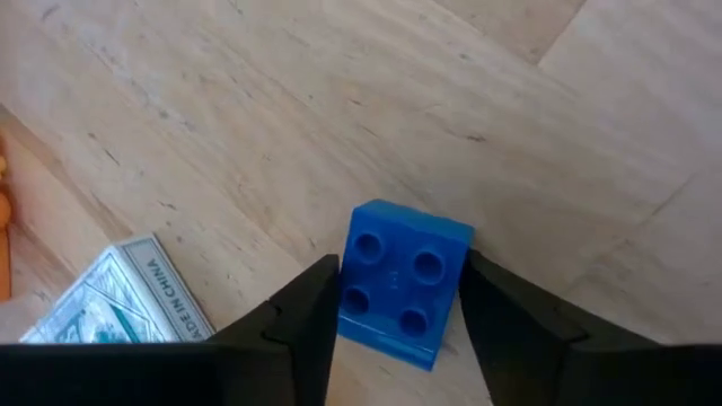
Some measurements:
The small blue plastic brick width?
2.9 centimetres
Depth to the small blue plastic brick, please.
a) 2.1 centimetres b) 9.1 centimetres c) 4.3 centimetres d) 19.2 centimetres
b
